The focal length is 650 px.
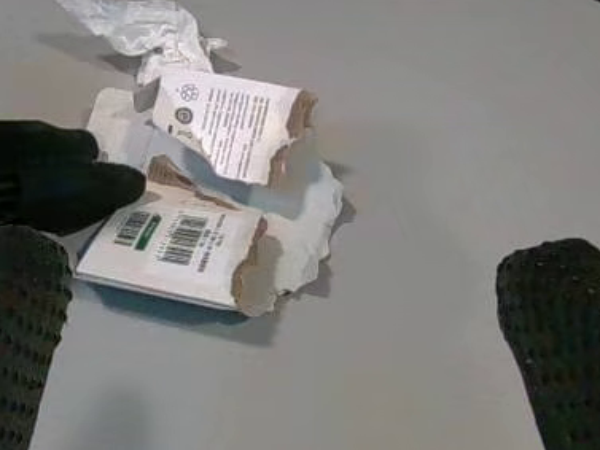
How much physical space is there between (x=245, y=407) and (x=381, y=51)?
10.24 inches

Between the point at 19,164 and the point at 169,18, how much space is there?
0.520 feet

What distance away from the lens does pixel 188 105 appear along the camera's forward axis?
0.286 metres

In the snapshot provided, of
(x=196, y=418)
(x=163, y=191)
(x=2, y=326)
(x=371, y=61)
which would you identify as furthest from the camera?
(x=371, y=61)

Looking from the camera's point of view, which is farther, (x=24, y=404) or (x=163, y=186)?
(x=163, y=186)

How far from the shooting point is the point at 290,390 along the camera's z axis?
0.215 m

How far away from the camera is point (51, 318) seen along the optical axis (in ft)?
0.286

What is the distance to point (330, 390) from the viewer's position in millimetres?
217

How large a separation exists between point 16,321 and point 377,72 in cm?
32.8

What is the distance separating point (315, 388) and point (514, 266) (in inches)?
5.10

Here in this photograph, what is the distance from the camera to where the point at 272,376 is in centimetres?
21.7

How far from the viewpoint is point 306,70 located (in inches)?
14.24

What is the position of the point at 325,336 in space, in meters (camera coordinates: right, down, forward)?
(0.009, 0.040, 0.233)

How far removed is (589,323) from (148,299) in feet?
0.572

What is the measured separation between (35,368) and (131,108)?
0.235 meters

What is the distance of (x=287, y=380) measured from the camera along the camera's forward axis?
0.217 m

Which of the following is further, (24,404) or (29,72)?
(29,72)

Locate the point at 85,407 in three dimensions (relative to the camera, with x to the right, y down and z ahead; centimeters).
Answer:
(-6.7, 5.7, 19.6)

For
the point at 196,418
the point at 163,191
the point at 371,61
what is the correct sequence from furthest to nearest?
the point at 371,61 > the point at 163,191 > the point at 196,418

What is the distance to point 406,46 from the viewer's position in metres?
0.409

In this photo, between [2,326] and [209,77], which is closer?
[2,326]

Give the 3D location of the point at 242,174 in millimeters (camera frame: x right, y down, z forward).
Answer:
(-25, -22, 275)

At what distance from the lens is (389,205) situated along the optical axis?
0.292 metres
